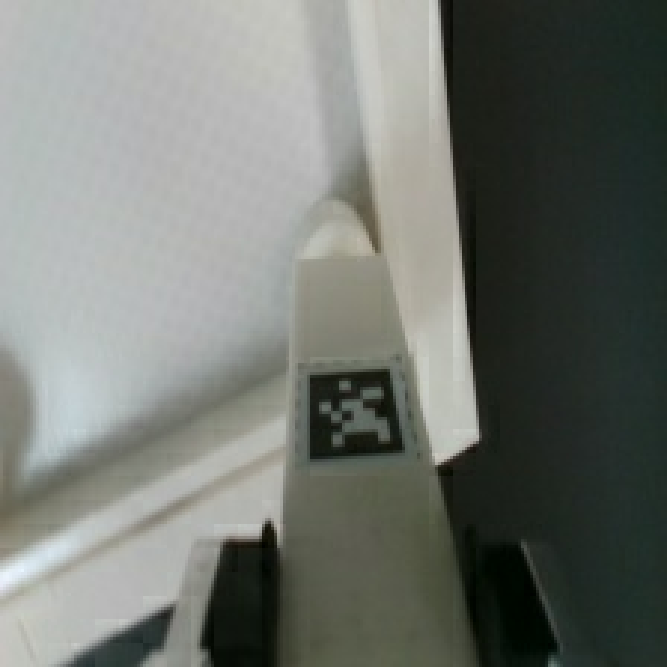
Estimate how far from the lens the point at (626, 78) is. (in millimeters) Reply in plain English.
In camera coordinates, the point at (626, 78) has a depth of 193 mm.
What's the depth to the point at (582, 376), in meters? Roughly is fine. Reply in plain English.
The point at (582, 376) appears at a camera distance of 0.22 m.
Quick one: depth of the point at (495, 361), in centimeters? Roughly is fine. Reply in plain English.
Seen from the camera, the point at (495, 361) lies at a depth of 21 cm.
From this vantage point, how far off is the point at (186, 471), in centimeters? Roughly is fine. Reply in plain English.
The point at (186, 471) is at a depth of 18 cm.
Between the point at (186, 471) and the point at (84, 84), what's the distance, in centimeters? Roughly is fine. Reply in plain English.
Going straight from the point at (186, 471) to the point at (84, 84) covers 9 cm.
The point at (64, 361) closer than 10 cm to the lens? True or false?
false
